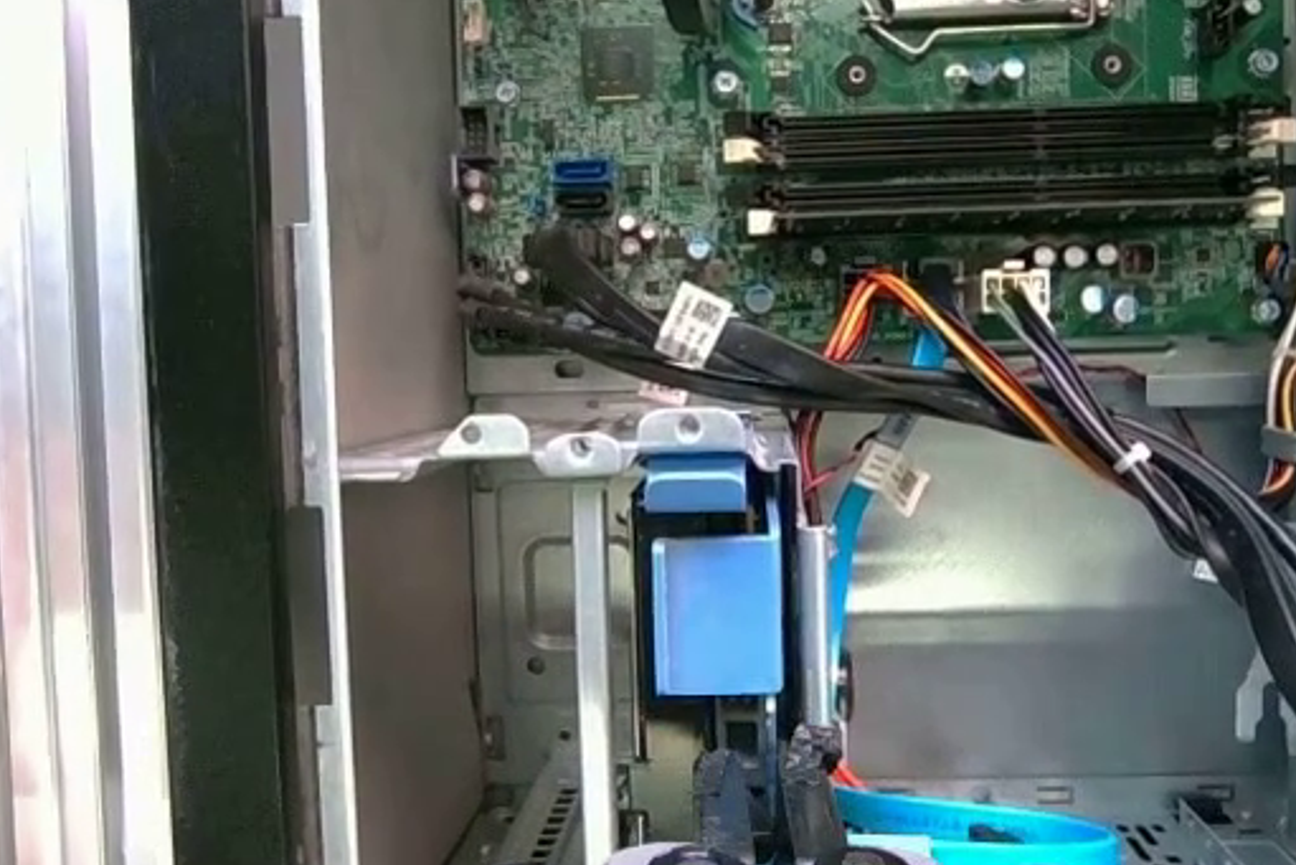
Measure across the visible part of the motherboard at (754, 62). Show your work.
Real size ≈ 24.3 cm
Opposite edges: (460, 62), (1282, 62)
Size in the image = 1282 − 460 = 822 px
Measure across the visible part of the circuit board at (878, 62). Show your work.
Real size ≈ 24.3 cm
Opposite edges: (460, 62), (1282, 62)
Size in the image = 1282 − 460 = 822 px
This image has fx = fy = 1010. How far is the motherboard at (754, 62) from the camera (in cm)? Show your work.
Distance = focal length × real size / size in the image = 1010 × 24.3 / 822 = 29.9 cm
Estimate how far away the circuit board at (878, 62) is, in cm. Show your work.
Distance = focal length × real size / size in the image = 1010 × 24.3 / 822 = 29.9 cm
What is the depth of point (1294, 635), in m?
0.21
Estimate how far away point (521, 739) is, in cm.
32.3
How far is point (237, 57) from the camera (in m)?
0.15
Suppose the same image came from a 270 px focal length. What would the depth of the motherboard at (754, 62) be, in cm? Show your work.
Distance = focal length × real size / size in the image = 270 × 24.3 / 822 = 8.0 cm
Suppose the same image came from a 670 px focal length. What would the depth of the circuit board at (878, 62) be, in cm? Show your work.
Distance = focal length × real size / size in the image = 670 × 24.3 / 822 = 19.8 cm
